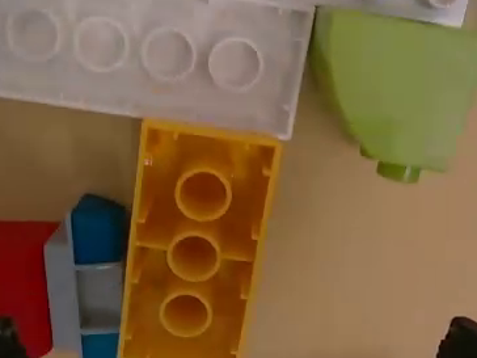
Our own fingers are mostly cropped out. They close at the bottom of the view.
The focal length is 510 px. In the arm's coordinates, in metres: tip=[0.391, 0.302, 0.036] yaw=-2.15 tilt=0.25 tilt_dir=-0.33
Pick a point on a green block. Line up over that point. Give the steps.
Green block: pixel (400, 78)
Going straight down, the gripper lands at: (236, 268)
Error right in the picture ≈ 0.034 m
Error up in the picture ≈ 0.047 m
Picture right, in the arm's axes = (cos(yaw), sin(yaw)) = (cos(-2.15), sin(-2.15)) = (-0.547, -0.837)
Picture up, in the arm's axes = (-sin(yaw), cos(yaw)) = (0.837, -0.547)
Move = error right · picture right + error up · picture up = 0.034 · (-0.547, -0.837) + 0.047 · (0.837, -0.547) = (0.021, -0.054) m
Goal = tip + move = (0.391, 0.302) + (0.021, -0.054) = (0.412, 0.248) m
Length of the move = √(0.021² + (-0.054)²) = 0.058 m
Lined up already (within 0.02 m)? 0.058 ≥ 0.02, so no
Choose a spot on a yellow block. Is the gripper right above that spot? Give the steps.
Yellow block: pixel (205, 179)
Going straight down, the gripper lands at: (236, 268)
Error right in the picture ≈ -0.008 m
Error up in the picture ≈ 0.022 m
Picture right, in the arm's axes = (cos(yaw), sin(yaw)) = (cos(-2.15), sin(-2.15)) = (-0.547, -0.837)
Picture up, in the arm's axes = (-sin(yaw), cos(yaw)) = (0.837, -0.547)
Move = error right · picture right + error up · picture up = -0.008 · (-0.547, -0.837) + 0.022 · (0.837, -0.547) = (0.023, -0.005) m
Goal = tip + move = (0.391, 0.302) + (0.023, -0.005) = (0.414, 0.297) m
Length of the move = √(0.023² + (-0.005)²) = 0.024 m
Lined up (within 0.02 m)? 0.024 ≥ 0.02, so no
